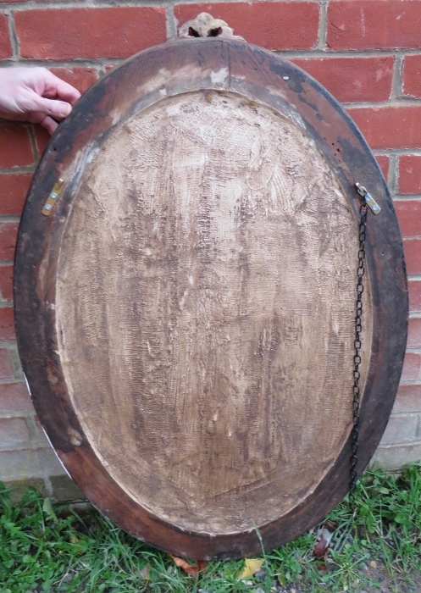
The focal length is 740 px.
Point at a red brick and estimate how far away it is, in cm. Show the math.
Position in the image: (89, 30)
Endpoints: (18, 36), (165, 27)
Apparent size = √((165 − 18)² + (36 − 27)²) = 147 px
Real size ≈ 21.0 cm
Distance = focal length × real size / apparent size = 740 × 21.0 / 147 = 105.7 cm
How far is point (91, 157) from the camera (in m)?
1.02
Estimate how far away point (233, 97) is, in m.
1.01
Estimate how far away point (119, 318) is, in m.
1.08
